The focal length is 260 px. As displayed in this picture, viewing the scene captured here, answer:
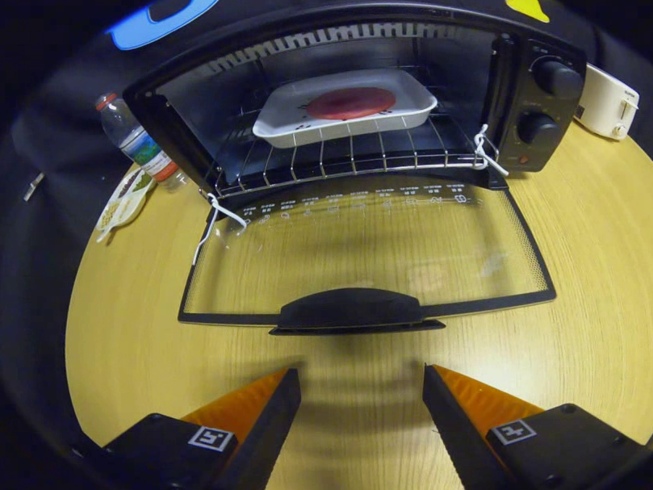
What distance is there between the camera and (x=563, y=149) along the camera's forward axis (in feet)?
0.748

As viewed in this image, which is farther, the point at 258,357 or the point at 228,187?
the point at 228,187

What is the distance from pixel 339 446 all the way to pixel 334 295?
0.437ft

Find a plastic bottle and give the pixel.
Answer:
[136, 140]

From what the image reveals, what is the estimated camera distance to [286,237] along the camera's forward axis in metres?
0.238

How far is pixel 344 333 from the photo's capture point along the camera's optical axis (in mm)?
175

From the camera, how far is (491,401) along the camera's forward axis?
0.251 feet

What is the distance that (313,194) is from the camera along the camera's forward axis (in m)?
0.262

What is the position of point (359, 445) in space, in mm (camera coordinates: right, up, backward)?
(16, -154, -123)

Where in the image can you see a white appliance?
[608,100]

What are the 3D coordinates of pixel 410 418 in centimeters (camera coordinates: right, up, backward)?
(5.1, -13.1, -12.7)

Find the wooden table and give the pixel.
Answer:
(603, 290)

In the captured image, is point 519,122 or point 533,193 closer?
point 519,122

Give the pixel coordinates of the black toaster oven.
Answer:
[353,95]

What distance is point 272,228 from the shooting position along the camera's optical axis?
248 mm

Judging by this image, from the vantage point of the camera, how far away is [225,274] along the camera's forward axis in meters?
0.233

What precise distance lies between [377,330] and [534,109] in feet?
0.781

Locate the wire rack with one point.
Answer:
(337,161)

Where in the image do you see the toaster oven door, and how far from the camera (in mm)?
(370, 249), 209 mm

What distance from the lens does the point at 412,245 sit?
0.663ft

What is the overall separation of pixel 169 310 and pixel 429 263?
0.256 m

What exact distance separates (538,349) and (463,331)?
65 mm
